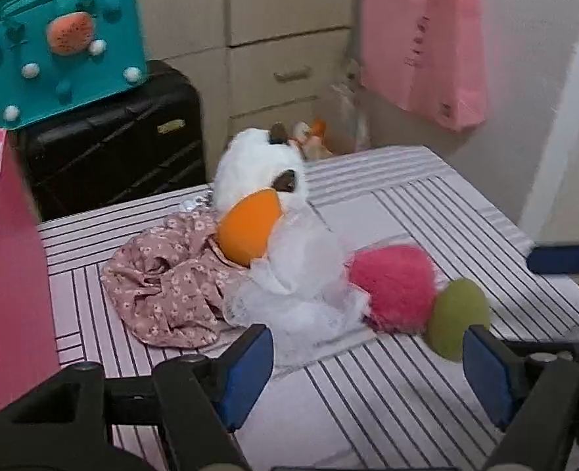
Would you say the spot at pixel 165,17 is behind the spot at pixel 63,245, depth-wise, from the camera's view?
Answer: yes
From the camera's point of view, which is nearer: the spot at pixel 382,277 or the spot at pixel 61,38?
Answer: the spot at pixel 382,277
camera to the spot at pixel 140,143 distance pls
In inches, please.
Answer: roughly 33.8 inches
